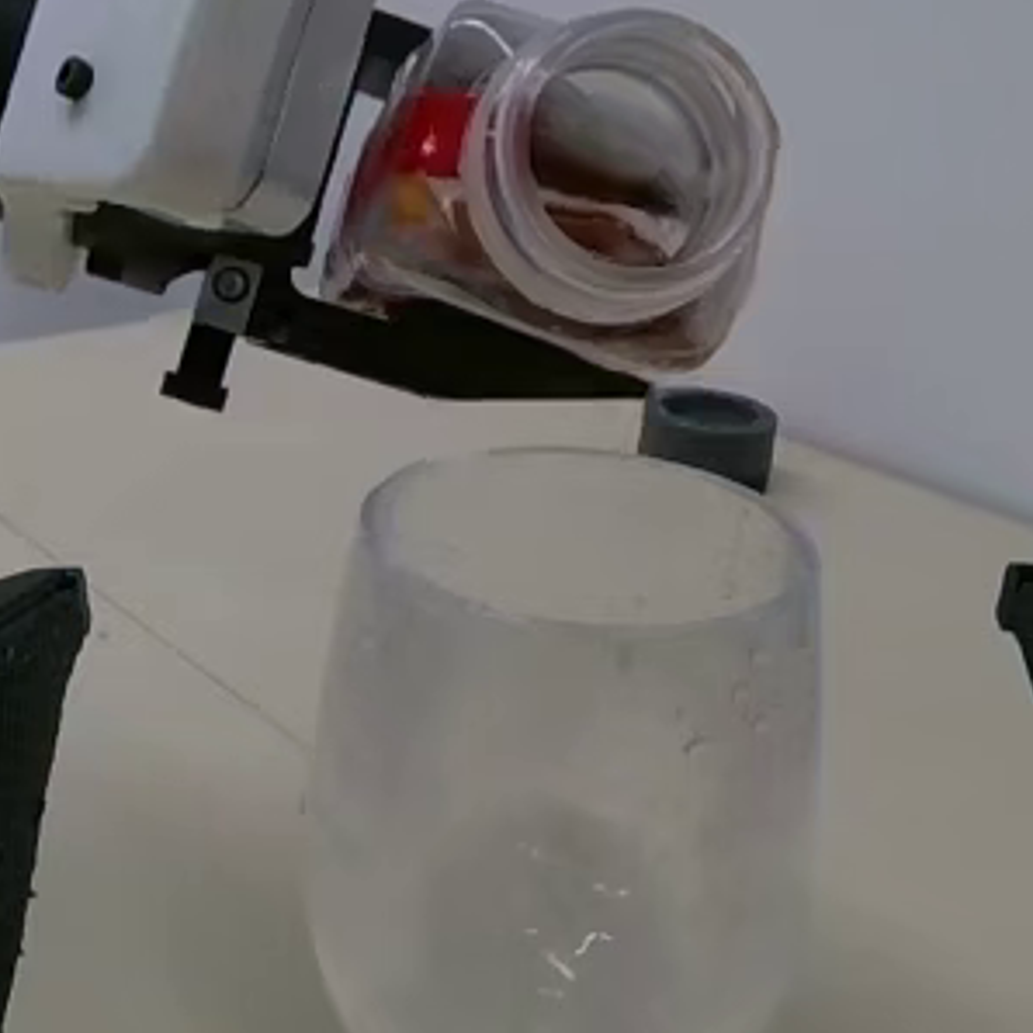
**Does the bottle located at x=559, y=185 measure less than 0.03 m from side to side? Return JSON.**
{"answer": false}

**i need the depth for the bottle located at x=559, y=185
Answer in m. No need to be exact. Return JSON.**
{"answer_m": 0.17}

